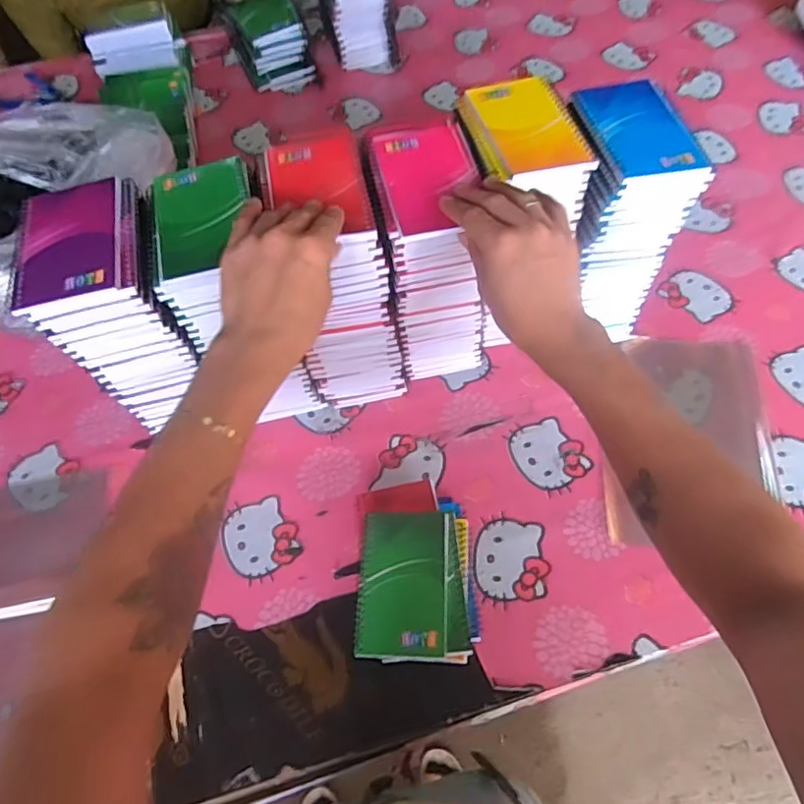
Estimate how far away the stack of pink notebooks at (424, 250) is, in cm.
61.3
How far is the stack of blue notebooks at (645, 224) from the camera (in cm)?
63.0
